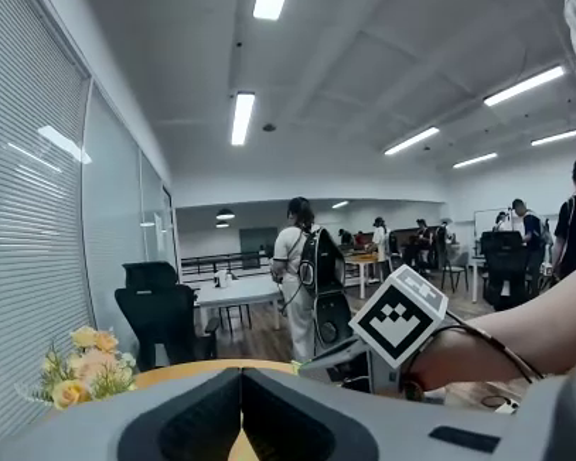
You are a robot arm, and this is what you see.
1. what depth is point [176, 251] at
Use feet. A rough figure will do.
Maybe 12 feet.
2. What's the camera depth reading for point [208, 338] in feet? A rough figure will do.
5 feet from the camera.
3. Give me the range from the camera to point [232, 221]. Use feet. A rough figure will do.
Close to 16 feet.
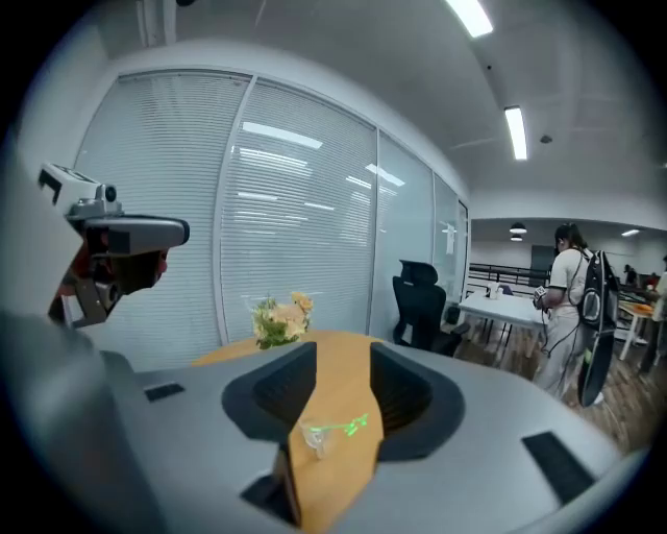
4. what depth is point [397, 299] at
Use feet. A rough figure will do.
Maybe 4 feet.
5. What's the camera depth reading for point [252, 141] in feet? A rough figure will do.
2 feet from the camera.
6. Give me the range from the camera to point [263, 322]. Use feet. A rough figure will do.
Close to 1 foot.
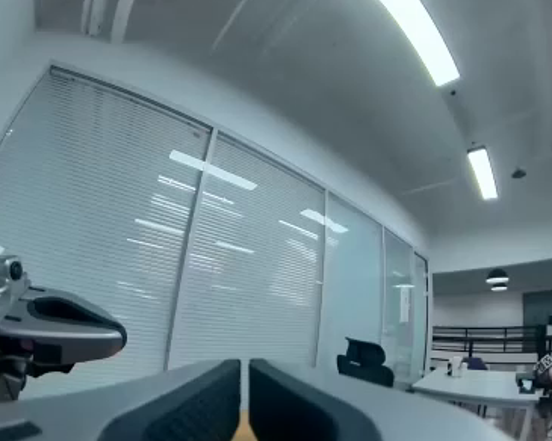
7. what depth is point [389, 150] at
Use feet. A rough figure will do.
Maybe 10 feet.
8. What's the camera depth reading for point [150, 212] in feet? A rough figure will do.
3 feet from the camera.
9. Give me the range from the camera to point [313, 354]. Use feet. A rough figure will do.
Close to 5 feet.
